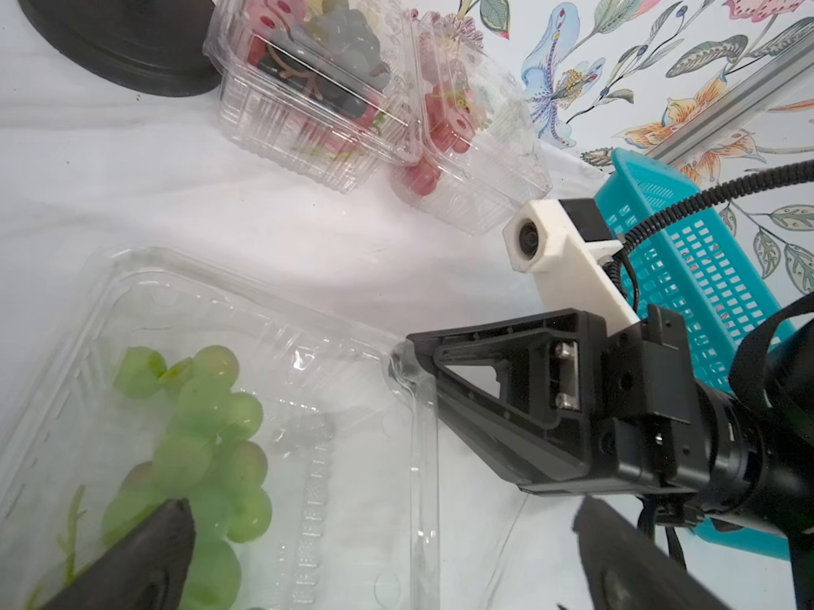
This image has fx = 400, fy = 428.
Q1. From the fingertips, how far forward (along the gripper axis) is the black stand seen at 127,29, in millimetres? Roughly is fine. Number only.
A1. 199

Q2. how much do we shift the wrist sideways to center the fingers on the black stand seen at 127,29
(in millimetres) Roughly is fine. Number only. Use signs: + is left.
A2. +144

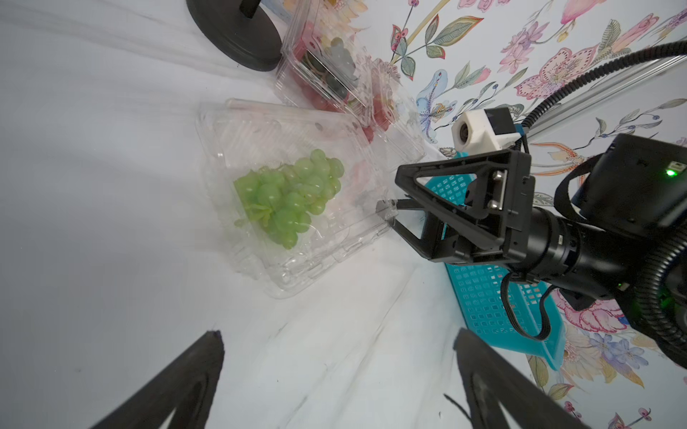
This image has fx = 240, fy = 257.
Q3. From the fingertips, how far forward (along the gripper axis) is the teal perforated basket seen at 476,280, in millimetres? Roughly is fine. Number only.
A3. 244

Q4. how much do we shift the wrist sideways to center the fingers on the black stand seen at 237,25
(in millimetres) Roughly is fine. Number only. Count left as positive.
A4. +115

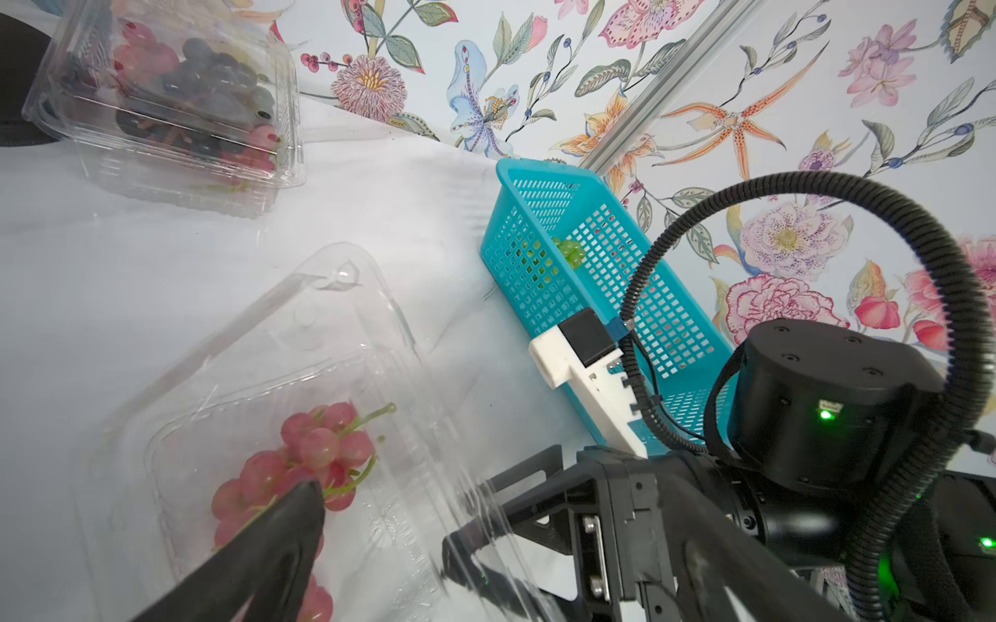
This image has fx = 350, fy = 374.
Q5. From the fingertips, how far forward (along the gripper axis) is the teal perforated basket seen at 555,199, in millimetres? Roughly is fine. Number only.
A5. 438

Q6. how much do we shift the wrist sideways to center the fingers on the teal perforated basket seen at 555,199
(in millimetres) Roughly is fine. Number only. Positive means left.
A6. -87

